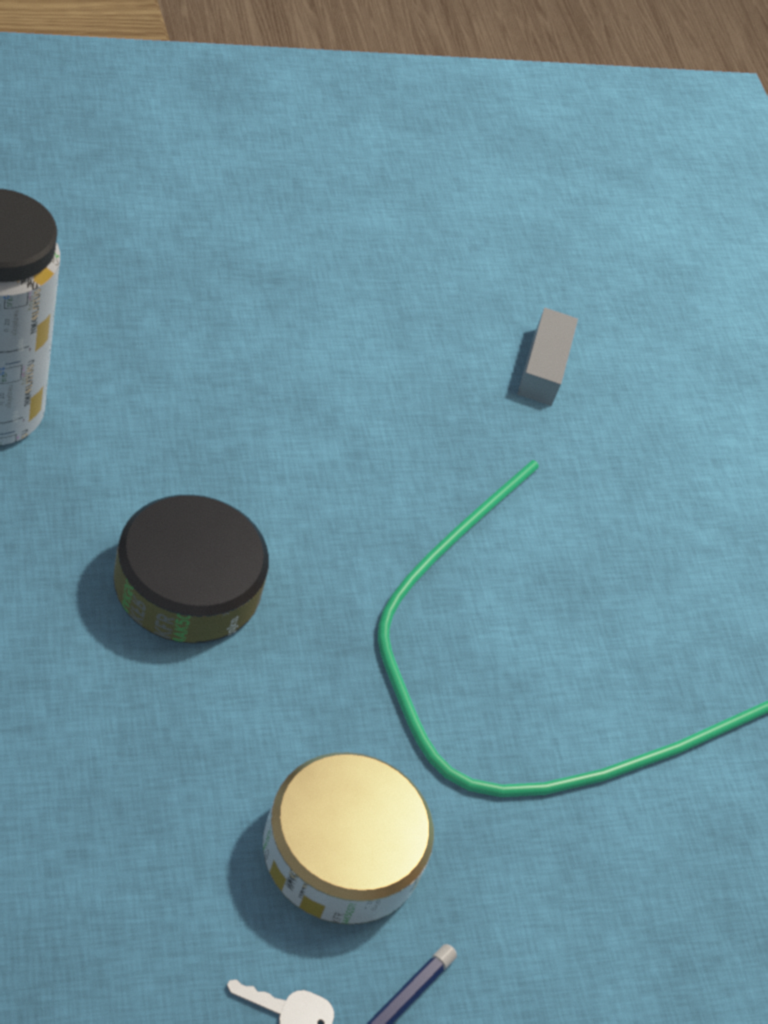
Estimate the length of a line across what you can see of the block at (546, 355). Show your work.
Real size ≈ 2.6 cm
Edges: (529, 351), (566, 361)
Size in pixels = √((566 - 529)² + (361 - 351)²) = 38 px
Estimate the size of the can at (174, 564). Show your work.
Real size ≈ 8.3 cm
Edges: (117, 550), (263, 587)
Size in pixels = √((263 - 117)² + (587 - 550)²) = 151 px
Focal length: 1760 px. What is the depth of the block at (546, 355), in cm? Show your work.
Distance = focal length × real size / size in pixels = 1760 × 2.6 / 38 = 120.4 cm
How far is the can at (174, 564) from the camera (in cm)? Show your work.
Distance = focal length × real size / size in pixels = 1760 × 8.3 / 151 = 96.7 cm
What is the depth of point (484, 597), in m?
1.054
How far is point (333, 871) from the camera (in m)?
0.880
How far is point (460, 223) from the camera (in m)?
1.260
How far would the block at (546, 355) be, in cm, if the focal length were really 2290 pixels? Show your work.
Distance = focal length × real size / size in pixels = 2290 × 2.6 / 38 = 156.7 cm
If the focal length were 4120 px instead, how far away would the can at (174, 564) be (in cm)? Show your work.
Distance = focal length × real size / size in pixels = 4120 × 8.3 / 151 = 226.5 cm
